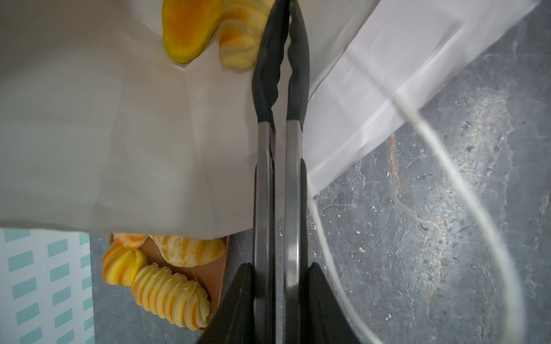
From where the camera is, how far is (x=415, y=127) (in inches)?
7.18

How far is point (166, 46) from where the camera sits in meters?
0.236

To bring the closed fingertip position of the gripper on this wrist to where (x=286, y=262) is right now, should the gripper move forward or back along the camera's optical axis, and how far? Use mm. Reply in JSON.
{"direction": "back", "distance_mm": 19}

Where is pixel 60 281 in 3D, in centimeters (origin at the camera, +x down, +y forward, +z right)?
(24.9, 44.6, -50.7)

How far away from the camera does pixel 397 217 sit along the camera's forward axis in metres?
0.198

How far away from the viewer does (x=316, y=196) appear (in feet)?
0.745

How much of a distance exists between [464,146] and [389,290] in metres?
0.156

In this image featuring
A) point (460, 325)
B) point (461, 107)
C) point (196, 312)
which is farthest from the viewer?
point (196, 312)

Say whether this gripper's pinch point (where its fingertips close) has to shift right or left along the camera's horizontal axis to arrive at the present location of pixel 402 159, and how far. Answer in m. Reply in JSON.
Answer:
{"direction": "right", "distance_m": 0.121}

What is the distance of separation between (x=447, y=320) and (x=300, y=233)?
230 mm

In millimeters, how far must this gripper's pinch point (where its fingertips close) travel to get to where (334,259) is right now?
159

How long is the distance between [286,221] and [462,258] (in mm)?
207

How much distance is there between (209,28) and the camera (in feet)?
0.722

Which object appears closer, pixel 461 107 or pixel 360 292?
pixel 461 107

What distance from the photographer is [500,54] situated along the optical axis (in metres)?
0.155

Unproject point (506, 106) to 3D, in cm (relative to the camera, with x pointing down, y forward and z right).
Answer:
(-4.5, 15.7, 18.5)

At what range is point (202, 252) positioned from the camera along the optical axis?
10.19 inches

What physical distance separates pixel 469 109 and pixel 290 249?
7.83 inches

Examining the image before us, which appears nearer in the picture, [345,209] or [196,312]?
[345,209]

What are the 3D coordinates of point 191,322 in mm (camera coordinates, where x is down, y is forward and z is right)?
(217, 284, -130)

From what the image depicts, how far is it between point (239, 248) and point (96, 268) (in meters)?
0.416

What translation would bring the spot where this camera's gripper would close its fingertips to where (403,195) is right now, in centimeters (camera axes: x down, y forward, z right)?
(-2.3, 9.9, 12.5)

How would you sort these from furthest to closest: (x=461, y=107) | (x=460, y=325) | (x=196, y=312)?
(x=196, y=312), (x=460, y=325), (x=461, y=107)

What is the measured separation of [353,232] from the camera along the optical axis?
21.6 cm

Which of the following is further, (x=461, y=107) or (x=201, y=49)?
(x=201, y=49)

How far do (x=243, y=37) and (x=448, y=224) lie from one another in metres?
0.254

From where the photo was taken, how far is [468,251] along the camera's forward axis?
17.9 centimetres
